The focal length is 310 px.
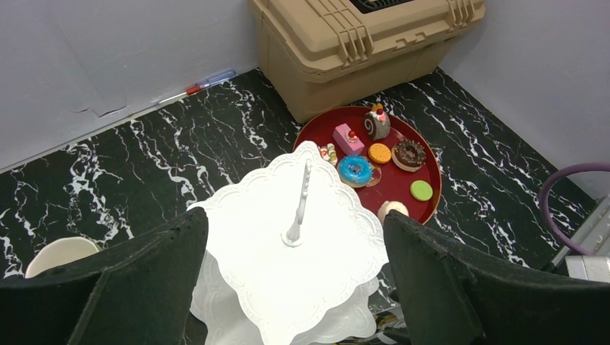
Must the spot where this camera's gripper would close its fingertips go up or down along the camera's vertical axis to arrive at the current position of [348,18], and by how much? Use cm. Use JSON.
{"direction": "up", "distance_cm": 28.2}

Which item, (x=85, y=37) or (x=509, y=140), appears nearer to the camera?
(x=85, y=37)

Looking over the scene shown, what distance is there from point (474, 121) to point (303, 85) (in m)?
0.46

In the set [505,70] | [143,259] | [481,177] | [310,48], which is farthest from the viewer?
[505,70]

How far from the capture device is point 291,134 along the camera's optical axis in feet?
2.16

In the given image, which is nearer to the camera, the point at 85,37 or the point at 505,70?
the point at 85,37

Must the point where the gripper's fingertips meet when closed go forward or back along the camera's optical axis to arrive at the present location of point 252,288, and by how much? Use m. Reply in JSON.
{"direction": "forward", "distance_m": 0.109}

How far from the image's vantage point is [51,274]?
2.77 inches

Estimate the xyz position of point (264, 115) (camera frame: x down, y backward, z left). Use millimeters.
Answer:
(-130, -675, 76)

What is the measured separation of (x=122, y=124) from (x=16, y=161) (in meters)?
0.19

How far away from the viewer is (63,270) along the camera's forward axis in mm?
75

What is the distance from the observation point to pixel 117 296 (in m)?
0.07

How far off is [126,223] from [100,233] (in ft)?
0.14

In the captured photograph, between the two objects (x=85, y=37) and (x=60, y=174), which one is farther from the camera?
(x=60, y=174)

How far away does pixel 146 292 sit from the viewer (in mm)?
89

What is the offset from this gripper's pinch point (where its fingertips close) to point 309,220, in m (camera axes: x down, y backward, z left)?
(0.025, -0.151, -0.012)

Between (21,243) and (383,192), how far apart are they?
2.056 feet

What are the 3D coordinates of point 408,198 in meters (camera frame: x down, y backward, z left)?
(0.045, -0.614, -0.216)

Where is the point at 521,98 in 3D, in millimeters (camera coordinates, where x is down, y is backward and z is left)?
(-179, -718, -520)

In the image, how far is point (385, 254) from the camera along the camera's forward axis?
11.22 inches

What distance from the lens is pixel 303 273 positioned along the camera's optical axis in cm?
27.4

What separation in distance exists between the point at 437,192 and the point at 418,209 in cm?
5.2

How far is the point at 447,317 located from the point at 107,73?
66.0cm

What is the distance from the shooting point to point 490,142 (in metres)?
0.72

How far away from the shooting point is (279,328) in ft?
0.80

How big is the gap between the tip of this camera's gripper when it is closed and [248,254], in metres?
0.14

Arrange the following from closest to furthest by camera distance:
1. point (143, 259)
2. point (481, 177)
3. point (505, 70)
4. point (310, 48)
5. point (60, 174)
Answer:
point (143, 259) < point (310, 48) < point (60, 174) < point (481, 177) < point (505, 70)
